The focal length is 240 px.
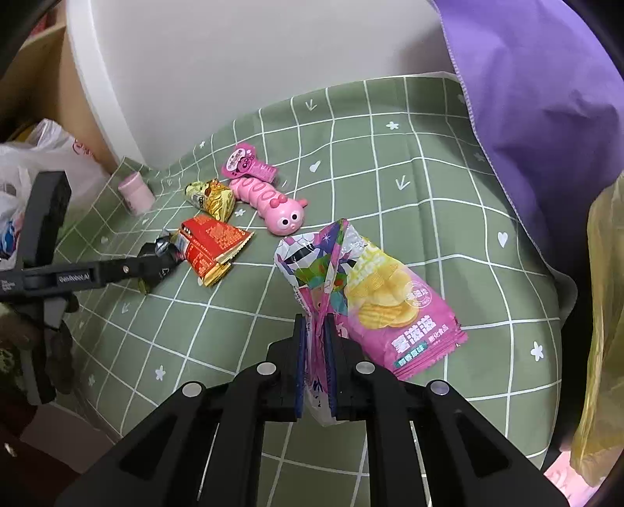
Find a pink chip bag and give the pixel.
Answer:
(374, 288)

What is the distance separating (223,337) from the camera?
175 mm

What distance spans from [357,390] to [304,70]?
12.82 inches

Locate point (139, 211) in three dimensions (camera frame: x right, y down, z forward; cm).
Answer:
(-30.7, -8.9, 34.2)

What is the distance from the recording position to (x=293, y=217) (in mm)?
215

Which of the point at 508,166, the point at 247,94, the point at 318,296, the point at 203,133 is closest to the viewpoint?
the point at 318,296

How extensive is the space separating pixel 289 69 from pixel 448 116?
0.20 metres

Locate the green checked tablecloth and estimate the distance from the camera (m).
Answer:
[429,203], 0.174 m

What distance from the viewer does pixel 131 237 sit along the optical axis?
0.30 m

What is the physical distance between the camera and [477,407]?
0.10 m

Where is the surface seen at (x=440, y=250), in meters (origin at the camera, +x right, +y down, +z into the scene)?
(0.092, -0.008, 0.158)

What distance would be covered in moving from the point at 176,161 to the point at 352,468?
500 mm

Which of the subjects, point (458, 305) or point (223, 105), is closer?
point (458, 305)

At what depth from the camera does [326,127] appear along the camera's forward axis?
0.849 feet

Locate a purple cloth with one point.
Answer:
[538,116]

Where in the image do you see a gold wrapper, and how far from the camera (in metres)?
(212, 197), 0.262 metres

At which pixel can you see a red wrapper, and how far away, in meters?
(212, 243), 0.215 meters

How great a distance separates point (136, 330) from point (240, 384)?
0.658 ft

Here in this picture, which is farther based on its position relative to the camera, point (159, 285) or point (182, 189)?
point (182, 189)

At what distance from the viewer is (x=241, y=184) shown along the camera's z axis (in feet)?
0.89

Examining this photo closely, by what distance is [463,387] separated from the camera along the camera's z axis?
0.12 meters

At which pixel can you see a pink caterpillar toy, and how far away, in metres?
(269,205), 0.223 metres

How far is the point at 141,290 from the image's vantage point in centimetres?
21.4
